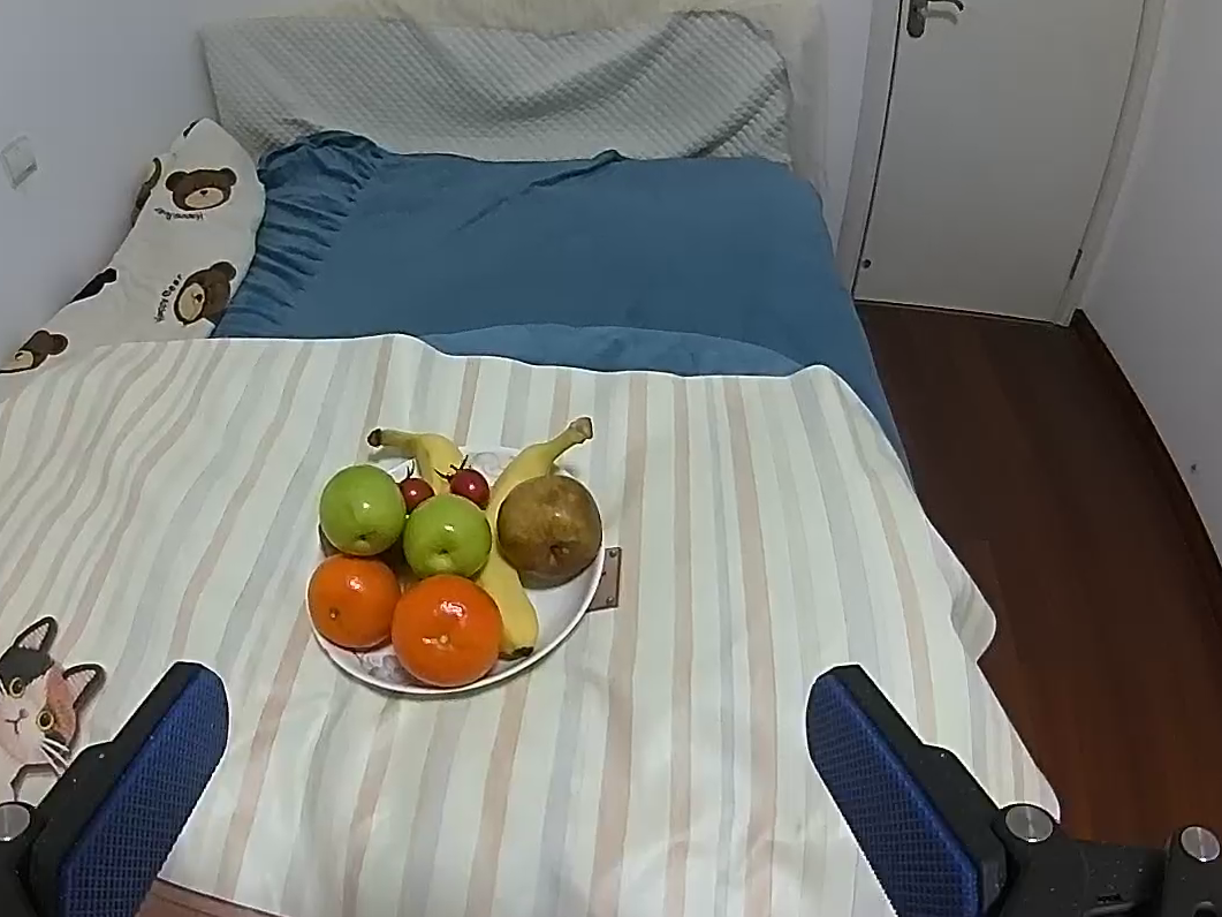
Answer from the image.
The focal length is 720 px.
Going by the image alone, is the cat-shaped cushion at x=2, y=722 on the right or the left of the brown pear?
left
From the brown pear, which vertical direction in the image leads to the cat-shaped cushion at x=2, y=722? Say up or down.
down
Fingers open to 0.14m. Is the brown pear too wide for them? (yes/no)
no
